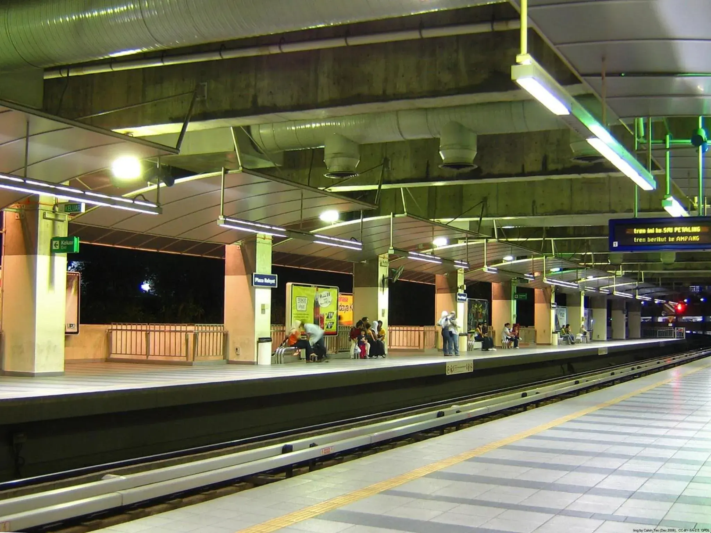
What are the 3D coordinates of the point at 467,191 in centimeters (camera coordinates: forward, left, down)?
(1875, -278, -188)

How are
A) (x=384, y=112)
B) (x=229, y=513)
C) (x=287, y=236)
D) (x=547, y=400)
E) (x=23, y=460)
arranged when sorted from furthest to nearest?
(x=547, y=400)
(x=287, y=236)
(x=384, y=112)
(x=23, y=460)
(x=229, y=513)

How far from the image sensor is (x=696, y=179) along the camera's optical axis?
13.8m

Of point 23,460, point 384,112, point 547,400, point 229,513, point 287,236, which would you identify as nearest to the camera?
point 229,513

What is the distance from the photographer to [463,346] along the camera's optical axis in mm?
28125

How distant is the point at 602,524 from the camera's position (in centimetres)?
551

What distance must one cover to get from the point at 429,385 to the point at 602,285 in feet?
87.0

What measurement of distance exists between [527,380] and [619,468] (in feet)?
60.6

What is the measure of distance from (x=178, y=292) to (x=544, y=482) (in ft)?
82.4

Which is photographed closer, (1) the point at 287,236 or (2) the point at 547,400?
(1) the point at 287,236

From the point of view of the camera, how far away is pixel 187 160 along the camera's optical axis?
1516 centimetres

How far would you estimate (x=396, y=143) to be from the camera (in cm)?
1502

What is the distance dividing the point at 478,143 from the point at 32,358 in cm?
892

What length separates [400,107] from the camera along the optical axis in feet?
32.6

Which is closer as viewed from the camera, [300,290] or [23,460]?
[23,460]

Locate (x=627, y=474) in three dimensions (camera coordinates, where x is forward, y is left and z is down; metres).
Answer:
(7.38, -2.67, 2.04)

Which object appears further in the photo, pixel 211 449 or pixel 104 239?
pixel 104 239

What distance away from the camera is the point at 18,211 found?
13430 mm

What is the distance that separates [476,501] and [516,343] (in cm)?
2673

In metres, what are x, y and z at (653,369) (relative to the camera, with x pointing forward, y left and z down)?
(30.77, -12.20, 4.21)

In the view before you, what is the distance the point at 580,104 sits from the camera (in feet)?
21.9

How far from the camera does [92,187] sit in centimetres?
1472

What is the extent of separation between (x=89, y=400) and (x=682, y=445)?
7.66m
